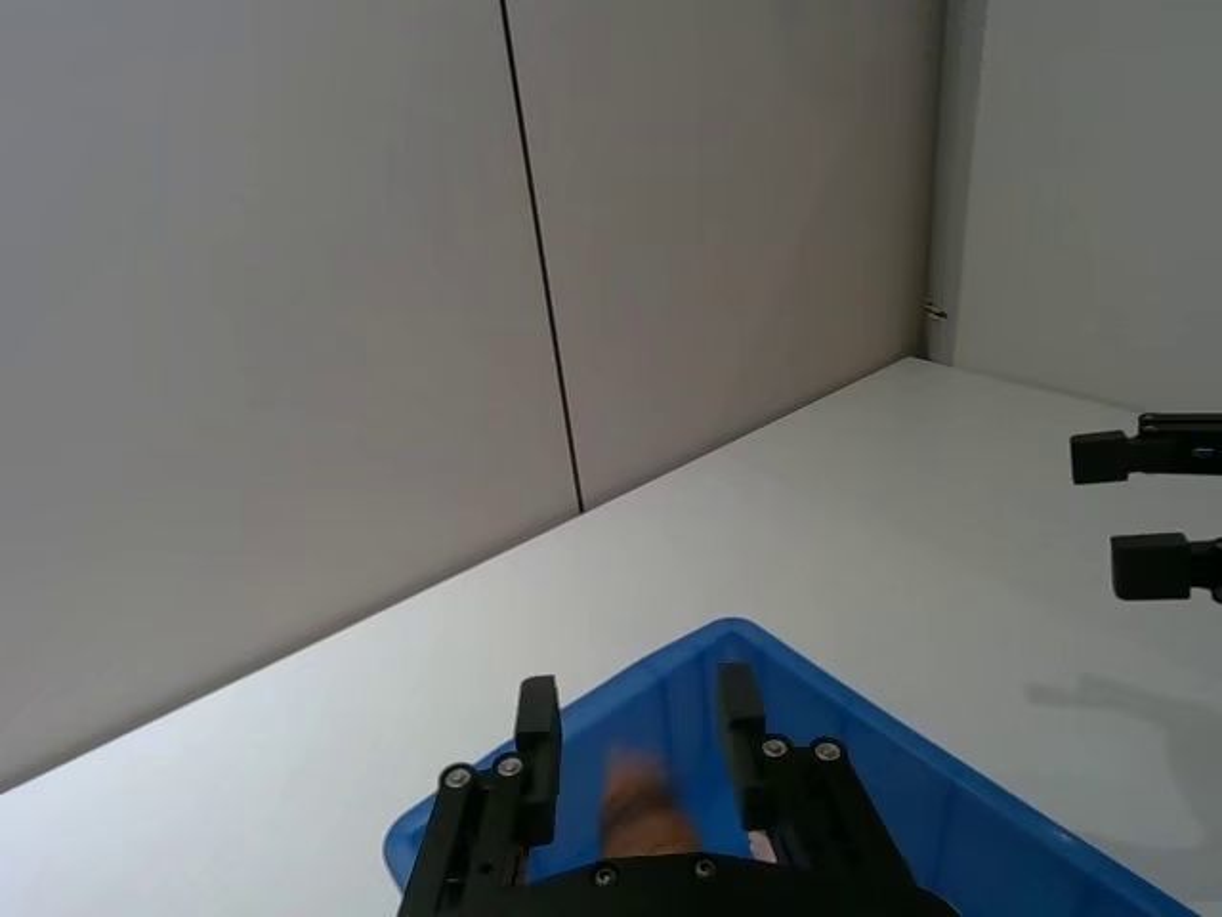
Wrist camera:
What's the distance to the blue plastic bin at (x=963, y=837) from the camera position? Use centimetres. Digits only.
26.1
